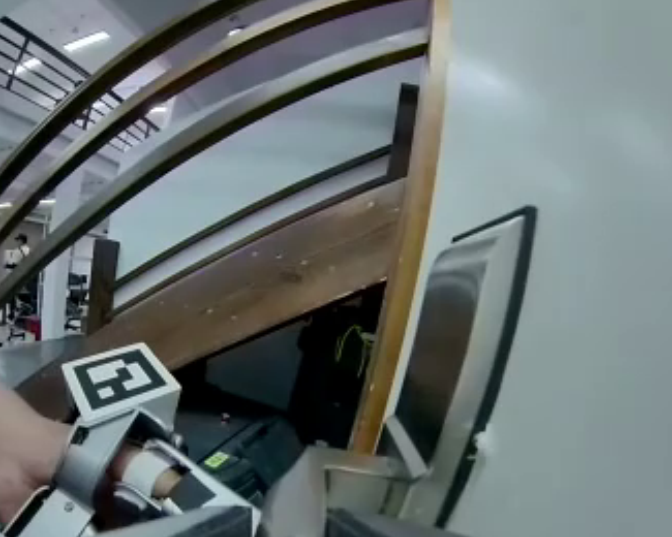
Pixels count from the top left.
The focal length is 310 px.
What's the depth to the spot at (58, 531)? 8 cm.
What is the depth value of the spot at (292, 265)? 71 cm.
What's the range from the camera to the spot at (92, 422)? 13 cm.
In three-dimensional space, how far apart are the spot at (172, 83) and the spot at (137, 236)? 188 cm.
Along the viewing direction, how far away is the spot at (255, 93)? 66 cm.
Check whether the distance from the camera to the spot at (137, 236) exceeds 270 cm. No.
